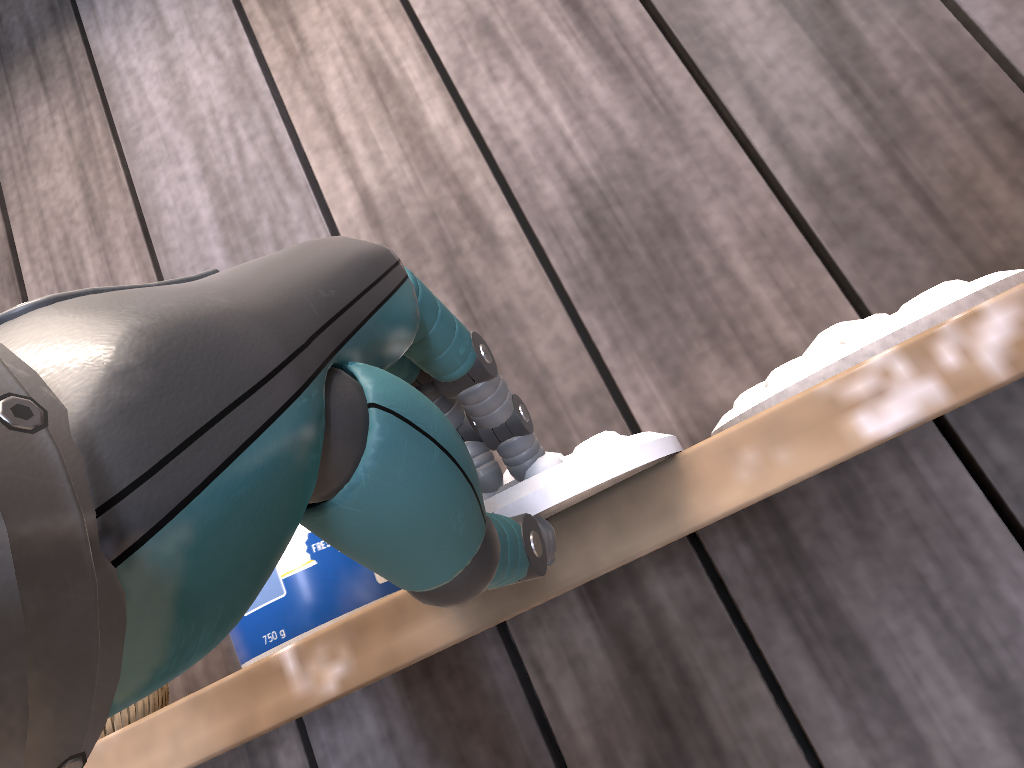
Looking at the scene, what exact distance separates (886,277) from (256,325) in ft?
1.42

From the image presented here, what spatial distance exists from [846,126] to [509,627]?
433mm

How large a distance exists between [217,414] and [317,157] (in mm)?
536

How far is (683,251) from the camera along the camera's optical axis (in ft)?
1.42

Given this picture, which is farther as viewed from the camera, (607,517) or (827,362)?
(827,362)

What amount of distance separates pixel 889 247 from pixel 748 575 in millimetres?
242

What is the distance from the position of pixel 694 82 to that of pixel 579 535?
15.75 inches

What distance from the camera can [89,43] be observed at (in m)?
0.64

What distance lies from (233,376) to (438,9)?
22.50 inches

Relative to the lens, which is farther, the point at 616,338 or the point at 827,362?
the point at 616,338

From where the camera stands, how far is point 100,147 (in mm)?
611

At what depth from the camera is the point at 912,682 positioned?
1.150ft

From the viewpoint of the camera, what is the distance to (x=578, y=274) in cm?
45.0

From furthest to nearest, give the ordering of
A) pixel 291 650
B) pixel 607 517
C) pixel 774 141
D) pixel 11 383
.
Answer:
1. pixel 774 141
2. pixel 291 650
3. pixel 607 517
4. pixel 11 383

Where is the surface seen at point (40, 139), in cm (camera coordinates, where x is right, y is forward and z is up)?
(-51.6, 63.7, 26.8)

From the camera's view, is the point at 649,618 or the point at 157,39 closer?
the point at 649,618

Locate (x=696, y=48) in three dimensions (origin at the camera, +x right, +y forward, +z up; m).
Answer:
(0.145, 0.457, 0.264)

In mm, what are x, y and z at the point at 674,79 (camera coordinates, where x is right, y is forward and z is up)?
(128, 457, 239)

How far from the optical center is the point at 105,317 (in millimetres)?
64

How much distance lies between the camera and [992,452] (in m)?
0.36

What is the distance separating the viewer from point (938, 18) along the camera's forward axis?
0.41 m

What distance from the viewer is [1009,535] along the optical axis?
35.1 centimetres

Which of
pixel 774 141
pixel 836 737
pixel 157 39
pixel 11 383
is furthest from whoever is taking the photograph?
pixel 157 39
